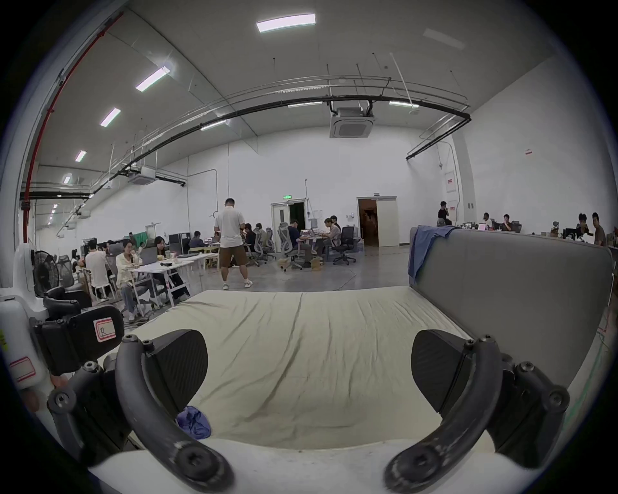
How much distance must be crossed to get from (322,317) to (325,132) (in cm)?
788.9

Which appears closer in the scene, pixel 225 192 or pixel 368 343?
pixel 368 343

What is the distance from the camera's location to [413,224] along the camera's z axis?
6.967 m

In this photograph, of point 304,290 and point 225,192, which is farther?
point 225,192

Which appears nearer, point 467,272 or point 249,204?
point 467,272

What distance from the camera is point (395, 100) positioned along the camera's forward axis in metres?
2.808

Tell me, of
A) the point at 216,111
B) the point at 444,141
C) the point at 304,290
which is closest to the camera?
the point at 304,290

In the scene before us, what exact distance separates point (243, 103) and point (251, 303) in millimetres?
6046

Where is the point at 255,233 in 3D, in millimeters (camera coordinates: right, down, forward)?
(-1535, -379, 5099)

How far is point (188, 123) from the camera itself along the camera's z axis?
178.11 inches

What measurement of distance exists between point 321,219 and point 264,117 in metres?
4.670

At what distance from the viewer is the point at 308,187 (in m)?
7.226

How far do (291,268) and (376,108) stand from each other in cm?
633.9

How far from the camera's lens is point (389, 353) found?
0.666m

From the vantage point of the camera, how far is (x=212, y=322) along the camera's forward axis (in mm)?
1031

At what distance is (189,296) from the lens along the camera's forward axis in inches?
104.20

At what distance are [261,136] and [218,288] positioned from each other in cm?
695.6

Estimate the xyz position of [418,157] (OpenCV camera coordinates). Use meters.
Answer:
(4.833, -3.971, 6.501)

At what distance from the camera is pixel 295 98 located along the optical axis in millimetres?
4437

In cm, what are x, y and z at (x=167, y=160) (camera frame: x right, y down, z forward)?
(-744.0, -460.2, 704.7)

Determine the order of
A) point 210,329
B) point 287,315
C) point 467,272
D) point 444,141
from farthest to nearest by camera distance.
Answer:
point 444,141 > point 287,315 > point 210,329 > point 467,272

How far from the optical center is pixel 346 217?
23.661ft

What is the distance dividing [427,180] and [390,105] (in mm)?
3648
